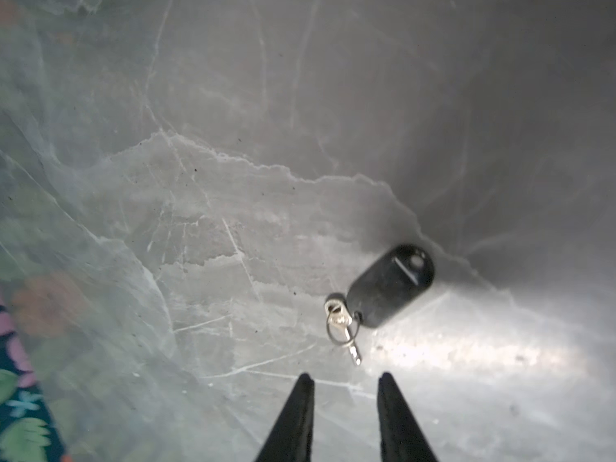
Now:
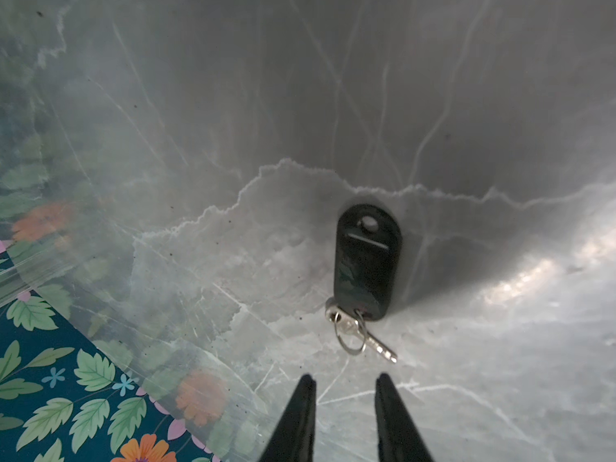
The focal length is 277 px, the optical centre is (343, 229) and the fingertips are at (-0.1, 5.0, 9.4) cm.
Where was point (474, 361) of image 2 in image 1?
[419, 389]
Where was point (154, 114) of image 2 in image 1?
[294, 74]
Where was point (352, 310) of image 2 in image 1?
[354, 311]
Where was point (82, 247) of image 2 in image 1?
[67, 91]
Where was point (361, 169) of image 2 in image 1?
[436, 227]
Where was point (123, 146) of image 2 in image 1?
[235, 66]
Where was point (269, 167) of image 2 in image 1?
[366, 179]
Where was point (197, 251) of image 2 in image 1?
[232, 187]
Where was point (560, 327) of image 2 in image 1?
[490, 390]
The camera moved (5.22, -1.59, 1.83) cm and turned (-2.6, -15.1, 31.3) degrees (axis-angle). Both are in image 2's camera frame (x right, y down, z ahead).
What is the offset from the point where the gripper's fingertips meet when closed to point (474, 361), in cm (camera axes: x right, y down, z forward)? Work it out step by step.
In image 1: (419, 389)
Lens distortion: small
With the camera's turn undone = (419, 389) rotated by (2.6, 15.1, -31.3) degrees = (583, 305)
Parallax in x = 583 - 474 = 109 px
Pixels from centre = 583 - 343 = 240 px
Depth = (focal length * move right - pixels from centre * move ahead) / parallax = (277 * 5.22 - 240 * 1.83) / 109 = (1445.94 - 439.2) / 109 = 1006.74 / 109 = 9.2 cm
Right of the camera: about 4.4 cm
Down from the camera: about 4.1 cm
Offset = (right, down, depth) - fingertips = (4.4, 4.1, 9.2) - (-0.1, 5.0, 9.4) = (4.5, -0.9, -0.2) cm
Is that point where the fingertips would close? maybe
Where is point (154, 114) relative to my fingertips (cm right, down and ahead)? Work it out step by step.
In image 1: (294, 74)
Lens distortion: small
With the camera's turn undone = (294, 74) rotated by (2.6, 15.1, -31.3) degrees = (289, 94)
Parallax in x = 289 - 154 = 135 px
Pixels from centre = 289 - 343 = -54 px
Depth = (focal length * move right - pixels from centre * move ahead) / parallax = (277 * 5.22 - (-54) * 1.83) / 135 = (1445.94 - (-98.82)) / 135 = 1544.76 / 135 = 11.4 cm
Right of the camera: about -7.8 cm
Down from the camera: about -4.5 cm
Offset = (right, down, depth) - fingertips = (-7.8, -4.5, 11.4) - (-0.1, 5.0, 9.4) = (-7.7, -9.5, 2.0) cm
Is that point where the fingertips would close? no
